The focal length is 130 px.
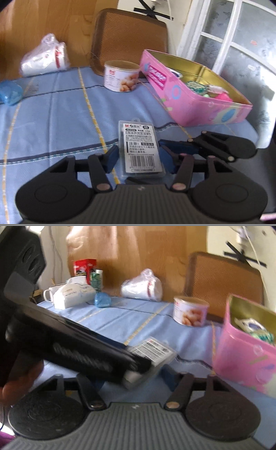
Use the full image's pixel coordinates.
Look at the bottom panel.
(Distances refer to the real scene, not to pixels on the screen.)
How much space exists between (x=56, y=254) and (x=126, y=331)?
0.886 metres

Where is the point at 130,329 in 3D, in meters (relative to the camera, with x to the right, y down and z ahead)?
(-0.009, -0.017, 0.259)

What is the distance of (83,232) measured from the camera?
1.706 ft

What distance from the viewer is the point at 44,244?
0.536 m

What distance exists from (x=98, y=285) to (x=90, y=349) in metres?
0.553

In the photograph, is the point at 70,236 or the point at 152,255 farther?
the point at 70,236

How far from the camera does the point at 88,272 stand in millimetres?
518

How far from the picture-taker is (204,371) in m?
0.152

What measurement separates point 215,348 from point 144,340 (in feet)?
0.418

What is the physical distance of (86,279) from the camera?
1.705ft

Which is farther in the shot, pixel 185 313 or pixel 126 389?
pixel 185 313

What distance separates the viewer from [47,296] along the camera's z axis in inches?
18.45

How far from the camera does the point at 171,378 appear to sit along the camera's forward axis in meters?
0.099

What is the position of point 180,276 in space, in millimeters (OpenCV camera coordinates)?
(197, -262, 484)

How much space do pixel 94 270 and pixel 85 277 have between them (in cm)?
7.2

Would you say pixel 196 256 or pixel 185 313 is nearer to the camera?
pixel 185 313

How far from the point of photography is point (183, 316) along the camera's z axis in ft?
0.893

